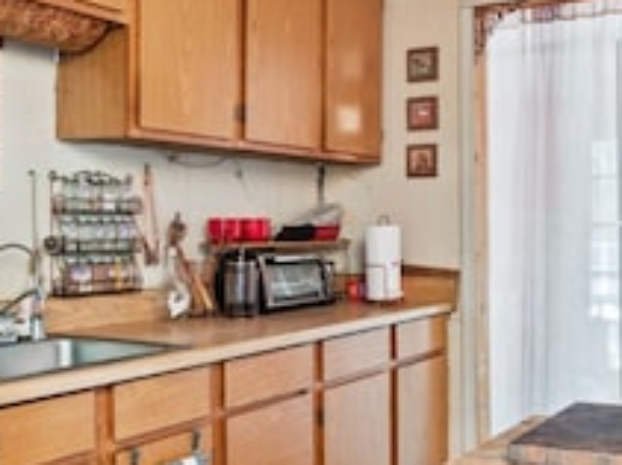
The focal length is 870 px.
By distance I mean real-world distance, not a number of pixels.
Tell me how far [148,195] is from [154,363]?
0.98 metres

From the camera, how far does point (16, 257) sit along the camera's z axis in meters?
2.66

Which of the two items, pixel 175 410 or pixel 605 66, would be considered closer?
pixel 175 410

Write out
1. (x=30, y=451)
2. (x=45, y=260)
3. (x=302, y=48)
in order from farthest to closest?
(x=302, y=48), (x=45, y=260), (x=30, y=451)

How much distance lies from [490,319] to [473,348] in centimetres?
16

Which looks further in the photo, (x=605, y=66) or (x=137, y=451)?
(x=605, y=66)

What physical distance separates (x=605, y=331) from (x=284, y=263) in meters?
1.23

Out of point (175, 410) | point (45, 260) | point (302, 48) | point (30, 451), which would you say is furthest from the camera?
point (302, 48)

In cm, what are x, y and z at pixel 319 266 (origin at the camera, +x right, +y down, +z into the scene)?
(5, 14, 343)

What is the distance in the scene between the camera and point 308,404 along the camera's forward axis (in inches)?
109

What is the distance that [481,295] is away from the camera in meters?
3.50

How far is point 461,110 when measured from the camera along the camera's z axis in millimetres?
3571

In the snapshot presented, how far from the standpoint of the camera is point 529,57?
336cm

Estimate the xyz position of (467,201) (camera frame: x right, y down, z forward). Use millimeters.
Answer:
(653, -125, 3539)

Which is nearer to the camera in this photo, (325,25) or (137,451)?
(137,451)

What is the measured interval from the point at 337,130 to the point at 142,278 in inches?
39.0

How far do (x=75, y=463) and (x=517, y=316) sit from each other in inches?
75.9

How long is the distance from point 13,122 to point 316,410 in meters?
1.26

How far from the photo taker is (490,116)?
3.47 meters

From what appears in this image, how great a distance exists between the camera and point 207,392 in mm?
2384

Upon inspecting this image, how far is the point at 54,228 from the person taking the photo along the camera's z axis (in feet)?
9.05

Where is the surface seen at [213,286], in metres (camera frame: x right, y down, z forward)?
(-0.34, 0.20, 3.25)

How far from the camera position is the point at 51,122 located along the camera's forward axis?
9.07 ft
